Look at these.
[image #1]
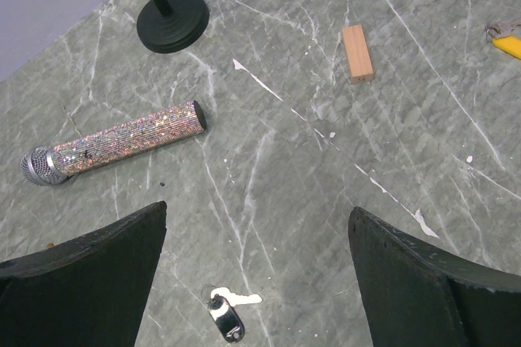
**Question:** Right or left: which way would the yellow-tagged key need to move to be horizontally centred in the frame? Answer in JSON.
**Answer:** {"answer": "left"}

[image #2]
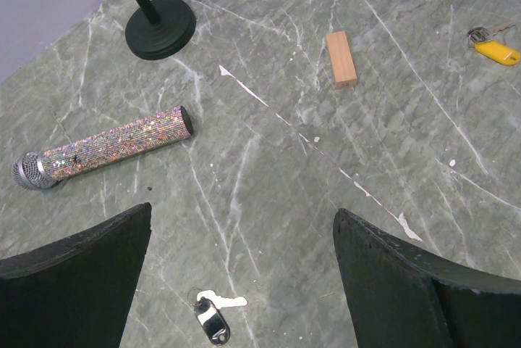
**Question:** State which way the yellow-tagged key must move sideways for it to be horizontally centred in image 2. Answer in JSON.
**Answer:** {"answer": "left"}

